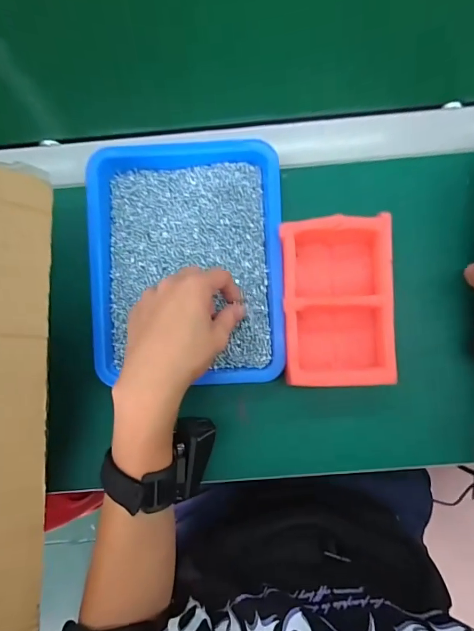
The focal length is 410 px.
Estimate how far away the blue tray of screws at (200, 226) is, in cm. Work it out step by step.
Opposite edges: (199, 142), (199, 384)
Actual span ≈ 22.5 cm
Span in pixels = 384 - 142 = 242 px
Distance from the camera = focal length * actual span / span in pixels = 410 * 22.5 / 242 = 38.1 cm
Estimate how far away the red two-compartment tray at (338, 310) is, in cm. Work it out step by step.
Opposite edges: (337, 214), (344, 387)
Actual span ≈ 15.5 cm
Span in pixels = sqrt((344 - 337)^2 + (387 - 214)^2) = 173 px
Distance from the camera = focal length * actual span / span in pixels = 410 * 15.5 / 173 = 36.7 cm
